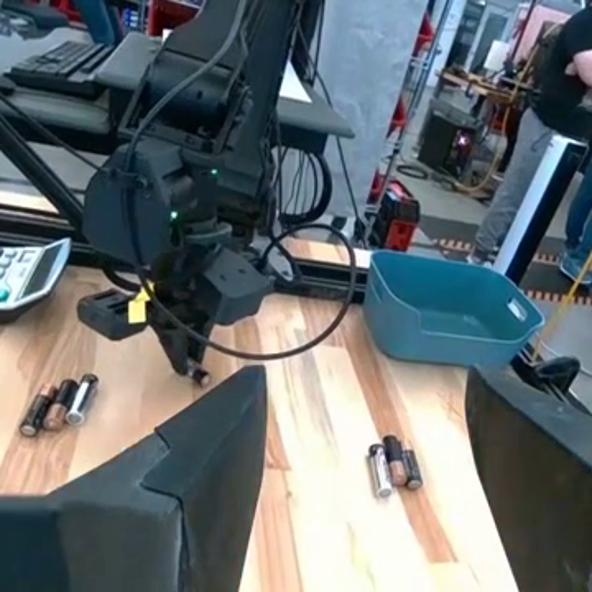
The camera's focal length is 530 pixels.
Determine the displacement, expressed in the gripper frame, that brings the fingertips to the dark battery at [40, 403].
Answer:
22.9 centimetres to the left; 16.9 centimetres down; 26.7 centimetres forward.
